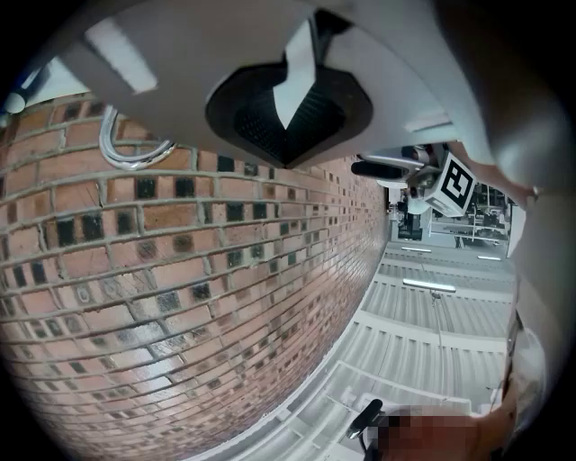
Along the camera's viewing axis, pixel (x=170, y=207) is twenty-two centimetres out.
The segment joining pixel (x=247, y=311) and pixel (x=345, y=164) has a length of one hundred three centimetres.
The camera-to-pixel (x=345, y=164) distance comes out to eighty-six centimetres.
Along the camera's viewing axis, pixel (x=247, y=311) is thirty-eight centimetres out.
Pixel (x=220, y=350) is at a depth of thirty-one centimetres.
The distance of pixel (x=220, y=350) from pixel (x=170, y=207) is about forty-two centimetres.
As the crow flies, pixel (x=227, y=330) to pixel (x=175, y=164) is forty-five centimetres.
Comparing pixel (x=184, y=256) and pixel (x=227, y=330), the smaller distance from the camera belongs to pixel (x=184, y=256).
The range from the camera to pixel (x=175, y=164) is twenty-two centimetres.
